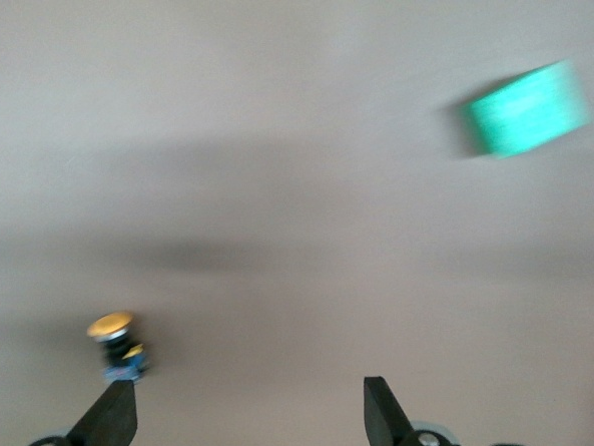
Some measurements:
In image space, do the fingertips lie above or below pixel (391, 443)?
Above

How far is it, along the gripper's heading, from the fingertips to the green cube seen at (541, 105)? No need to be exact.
Approximately 13 cm

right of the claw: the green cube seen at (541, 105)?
Yes

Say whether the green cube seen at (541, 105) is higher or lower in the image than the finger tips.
Higher

